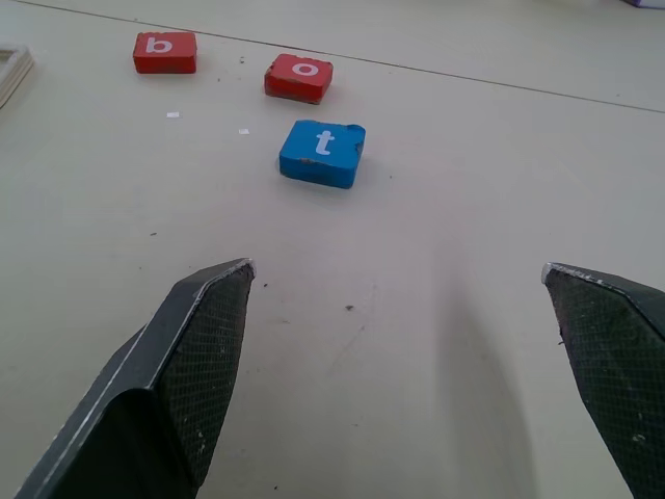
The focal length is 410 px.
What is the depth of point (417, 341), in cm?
11.8
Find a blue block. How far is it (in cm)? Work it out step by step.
Location: (322, 153)
Edges: (285, 143), (360, 158)
Span in pixels = sqrt((360 - 285)**2 + (158 - 143)**2) = 76 px
Physical span ~ 3.0 cm
Depth = focal length * physical span / span in pixels = 410 * 3.0 / 76 = 16.2 cm
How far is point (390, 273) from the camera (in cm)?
13.4
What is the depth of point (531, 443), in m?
0.100
